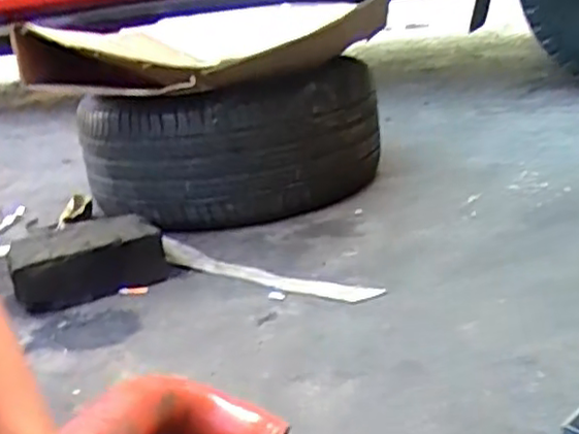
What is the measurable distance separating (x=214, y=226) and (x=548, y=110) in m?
1.32

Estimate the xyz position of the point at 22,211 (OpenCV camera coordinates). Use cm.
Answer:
(-74.2, -1.4, 193.1)

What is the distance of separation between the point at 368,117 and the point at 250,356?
0.67 metres

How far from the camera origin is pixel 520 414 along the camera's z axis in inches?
30.60

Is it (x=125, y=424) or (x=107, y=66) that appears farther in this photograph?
(x=107, y=66)

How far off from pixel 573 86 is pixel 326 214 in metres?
1.27

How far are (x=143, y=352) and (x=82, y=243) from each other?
0.31 meters

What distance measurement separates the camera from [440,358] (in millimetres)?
898

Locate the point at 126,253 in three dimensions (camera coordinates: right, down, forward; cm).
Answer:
(-28.4, 6.3, 121.5)

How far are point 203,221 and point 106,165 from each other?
27.0 cm

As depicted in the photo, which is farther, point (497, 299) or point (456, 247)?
point (456, 247)

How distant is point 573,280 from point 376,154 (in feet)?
1.89

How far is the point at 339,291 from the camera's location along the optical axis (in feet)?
3.75

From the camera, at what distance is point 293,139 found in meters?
1.49

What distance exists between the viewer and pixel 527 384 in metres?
0.83

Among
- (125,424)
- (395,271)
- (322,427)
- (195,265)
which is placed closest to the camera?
(125,424)

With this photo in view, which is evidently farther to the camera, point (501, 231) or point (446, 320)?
point (501, 231)

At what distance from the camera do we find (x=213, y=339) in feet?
3.53

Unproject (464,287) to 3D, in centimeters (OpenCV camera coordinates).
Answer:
(27.0, 10.8, 109.6)

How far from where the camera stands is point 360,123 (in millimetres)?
1494

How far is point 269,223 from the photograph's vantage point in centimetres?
155.2

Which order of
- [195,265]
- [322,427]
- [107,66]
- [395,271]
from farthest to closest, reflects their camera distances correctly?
[107,66] → [195,265] → [395,271] → [322,427]

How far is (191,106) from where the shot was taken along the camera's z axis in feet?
4.58
